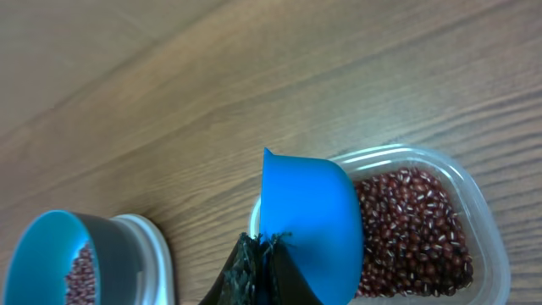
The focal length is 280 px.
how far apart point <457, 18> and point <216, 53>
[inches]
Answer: 10.8
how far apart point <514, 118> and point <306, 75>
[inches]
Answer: 7.4
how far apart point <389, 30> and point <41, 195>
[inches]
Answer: 24.5
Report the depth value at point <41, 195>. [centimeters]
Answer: 50.3
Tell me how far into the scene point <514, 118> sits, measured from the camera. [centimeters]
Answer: 21.8
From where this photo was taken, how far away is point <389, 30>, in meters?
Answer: 0.276
